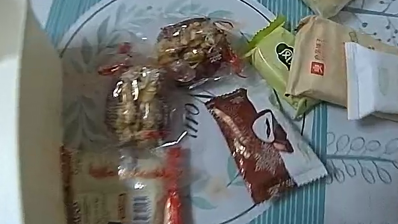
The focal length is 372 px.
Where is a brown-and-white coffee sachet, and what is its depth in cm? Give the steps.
Position in the image: (263, 144)
Endpoints: (241, 88), (291, 189)
Apparent size = √((291 - 241)² + (189 - 88)²) = 113 px
True size ≈ 8.0 cm
Depth = focal length · true size / apparent size = 372 · 8.0 / 113 = 26.3 cm
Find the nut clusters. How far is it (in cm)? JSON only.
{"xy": [192, 50], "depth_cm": 24.3}
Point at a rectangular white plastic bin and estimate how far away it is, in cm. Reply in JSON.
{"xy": [35, 59], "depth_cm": 19.0}
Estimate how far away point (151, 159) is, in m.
0.240
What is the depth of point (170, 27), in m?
0.250
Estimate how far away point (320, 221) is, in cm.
26.5
